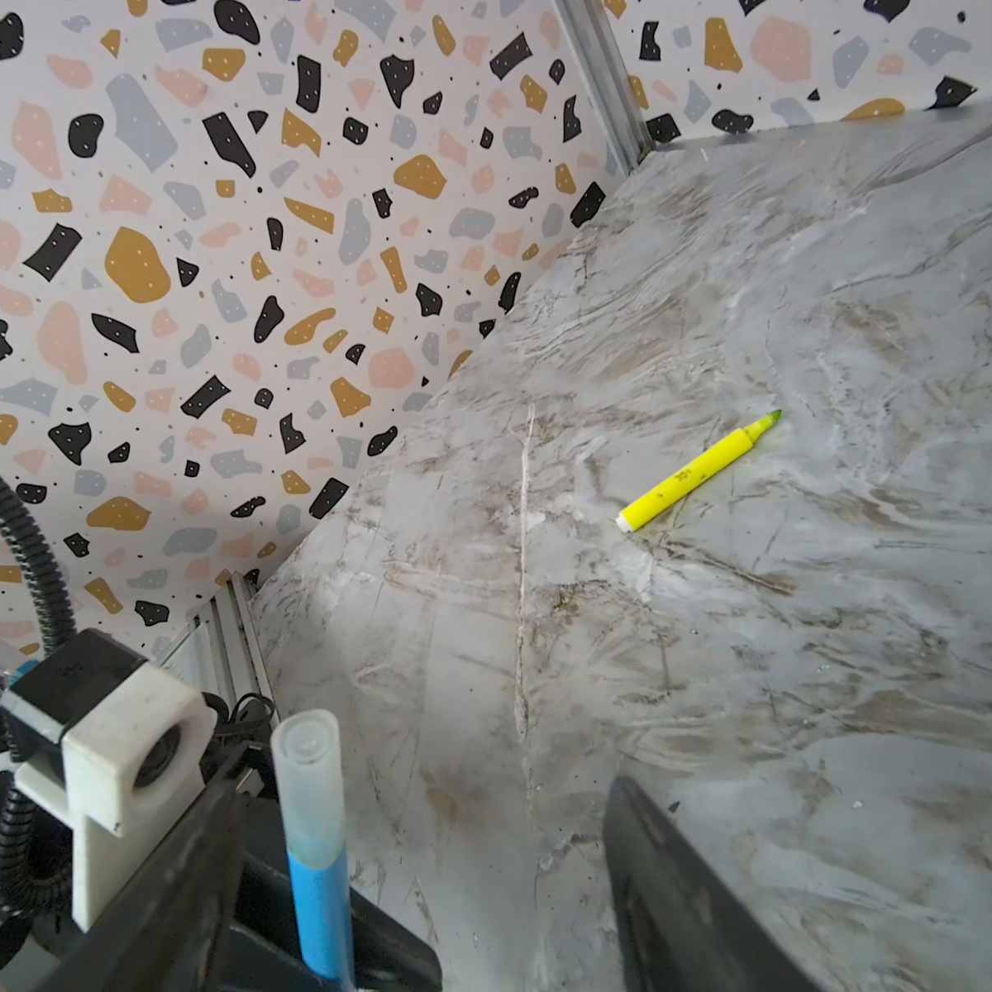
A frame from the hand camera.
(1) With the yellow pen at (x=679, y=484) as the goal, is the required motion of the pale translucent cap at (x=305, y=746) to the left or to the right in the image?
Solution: Right.
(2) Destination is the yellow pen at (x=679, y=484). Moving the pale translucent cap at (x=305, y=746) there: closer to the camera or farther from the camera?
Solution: Farther.
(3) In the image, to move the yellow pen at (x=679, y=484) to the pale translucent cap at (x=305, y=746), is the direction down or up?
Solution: Down.
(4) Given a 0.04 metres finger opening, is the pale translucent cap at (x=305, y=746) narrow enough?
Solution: Yes.
